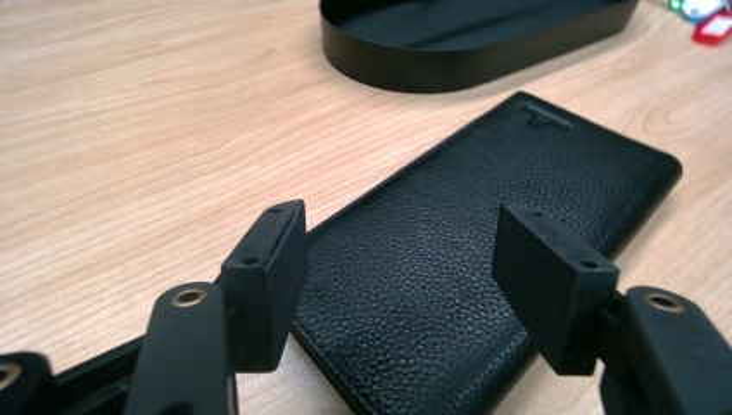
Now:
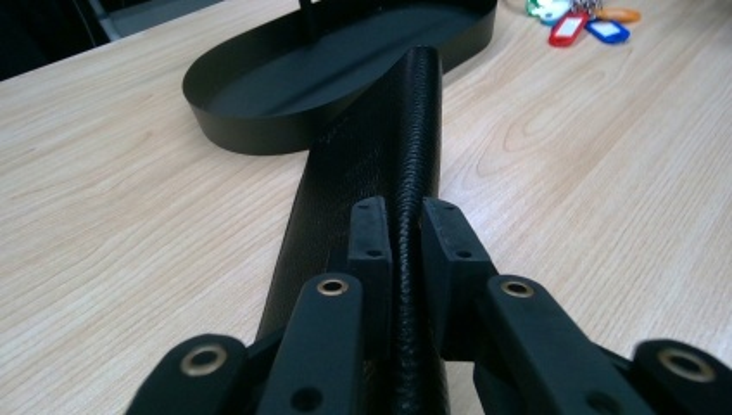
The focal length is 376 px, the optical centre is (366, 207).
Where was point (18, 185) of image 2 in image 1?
[147, 73]
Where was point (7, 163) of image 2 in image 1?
[136, 52]
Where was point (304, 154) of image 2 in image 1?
[432, 97]
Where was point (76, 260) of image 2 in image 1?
[207, 148]
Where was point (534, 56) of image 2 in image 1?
[676, 49]
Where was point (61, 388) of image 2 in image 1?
[201, 255]
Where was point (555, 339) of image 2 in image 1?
on the gripper
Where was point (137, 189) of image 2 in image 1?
[262, 97]
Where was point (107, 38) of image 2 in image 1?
out of view
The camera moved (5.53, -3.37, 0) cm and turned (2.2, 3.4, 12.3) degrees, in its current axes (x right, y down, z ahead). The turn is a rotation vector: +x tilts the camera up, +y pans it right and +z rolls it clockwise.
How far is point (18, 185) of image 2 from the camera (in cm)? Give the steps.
In image 1: (147, 73)
Lens distortion: small
Corrected for the turn = (147, 73) rotated by (-2.2, -3.4, -12.3) degrees = (96, 137)
Disparity in x = 96 − 18 = 78 px
Pixels from centre = 96 − 366 = -270 px
Depth = (focal length × move right − pixels from centre × move ahead) / disparity = (376 × 5.53 − (-270) × 0) / 78 = (2079.28 − 0) / 78 = 2079.28 / 78 = 26.7 cm
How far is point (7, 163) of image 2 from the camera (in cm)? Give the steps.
In image 1: (136, 52)
Lens distortion: small
Corrected for the turn = (136, 52) rotated by (-2.2, -3.4, -12.3) degrees = (80, 119)
Disparity in x = 80 − 7 = 73 px
Pixels from centre = 80 − 366 = -286 px
Depth = (focal length × move right − pixels from centre × move ahead) / disparity = (376 × 5.53 − (-286) × 0) / 73 = (2079.28 − 0) / 73 = 2079.28 / 73 = 28.5 cm
